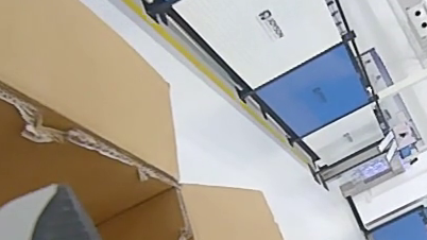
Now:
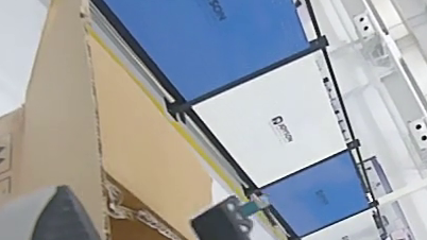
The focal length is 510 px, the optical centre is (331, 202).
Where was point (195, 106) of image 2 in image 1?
[176, 5]
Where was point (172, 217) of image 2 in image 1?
[120, 137]
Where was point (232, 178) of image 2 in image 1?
[224, 81]
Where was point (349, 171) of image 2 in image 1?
[347, 65]
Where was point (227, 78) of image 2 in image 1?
out of view
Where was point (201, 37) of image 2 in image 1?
out of view
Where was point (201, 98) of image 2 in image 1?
out of view
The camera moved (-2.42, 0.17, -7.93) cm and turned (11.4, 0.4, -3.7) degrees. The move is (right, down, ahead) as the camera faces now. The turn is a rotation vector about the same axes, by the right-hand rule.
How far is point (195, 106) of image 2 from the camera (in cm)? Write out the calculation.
Same point in image 1: (176, 5)
Lens distortion: small
With the camera's turn undone = (176, 5) rotated by (-11.4, -0.4, 3.7) degrees = (190, 105)
Disparity in x = 190 - 195 = -5 px, too small to triangulate
Depth ≈ 350.2 cm
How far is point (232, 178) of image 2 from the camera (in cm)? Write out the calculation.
Same point in image 1: (224, 81)
Lens distortion: small
With the camera's turn undone = (224, 81) rotated by (-11.4, -0.4, 3.7) degrees = (228, 178)
Disparity in x = 228 - 232 = -4 px, too small to triangulate
Depth ≈ 431.9 cm
